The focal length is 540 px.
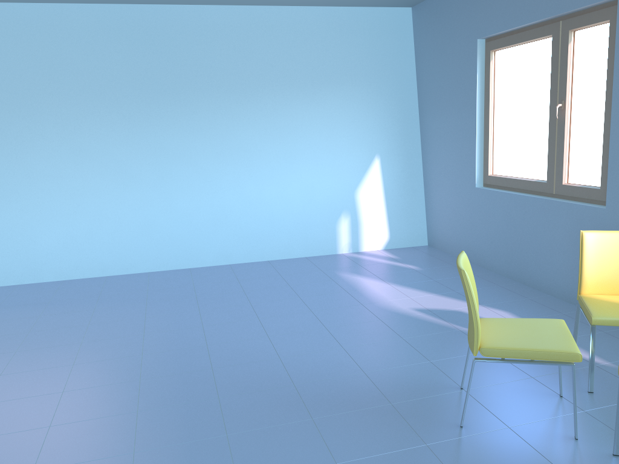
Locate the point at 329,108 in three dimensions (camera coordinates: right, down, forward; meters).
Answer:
(0.20, -1.26, 5.46)

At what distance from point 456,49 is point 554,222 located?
1.95 meters

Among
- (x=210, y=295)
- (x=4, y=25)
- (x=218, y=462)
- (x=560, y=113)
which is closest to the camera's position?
(x=218, y=462)

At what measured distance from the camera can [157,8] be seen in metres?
5.00

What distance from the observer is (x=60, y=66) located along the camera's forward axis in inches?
189

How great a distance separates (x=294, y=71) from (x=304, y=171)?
3.29ft

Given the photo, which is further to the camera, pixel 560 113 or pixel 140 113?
pixel 140 113

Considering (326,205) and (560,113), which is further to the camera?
(326,205)

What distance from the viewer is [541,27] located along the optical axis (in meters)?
3.88

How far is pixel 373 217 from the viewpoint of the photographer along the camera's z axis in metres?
5.62

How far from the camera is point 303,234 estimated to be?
548cm

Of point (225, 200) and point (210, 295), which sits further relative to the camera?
point (225, 200)

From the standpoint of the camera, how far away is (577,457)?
207cm

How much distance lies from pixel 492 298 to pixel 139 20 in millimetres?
3942

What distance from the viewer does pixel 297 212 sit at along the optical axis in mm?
5425

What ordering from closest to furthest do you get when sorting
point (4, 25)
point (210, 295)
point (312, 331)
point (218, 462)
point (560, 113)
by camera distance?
point (218, 462)
point (312, 331)
point (560, 113)
point (210, 295)
point (4, 25)

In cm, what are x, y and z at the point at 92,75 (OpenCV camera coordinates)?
(-197, -143, 488)

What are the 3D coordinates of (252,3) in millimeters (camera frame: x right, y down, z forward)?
(-546, -2189, 5128)

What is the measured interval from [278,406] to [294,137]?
131 inches

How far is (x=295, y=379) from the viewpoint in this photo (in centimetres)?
284

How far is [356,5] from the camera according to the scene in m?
5.41

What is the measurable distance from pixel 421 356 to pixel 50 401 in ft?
6.49

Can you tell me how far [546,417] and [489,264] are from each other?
8.08 feet
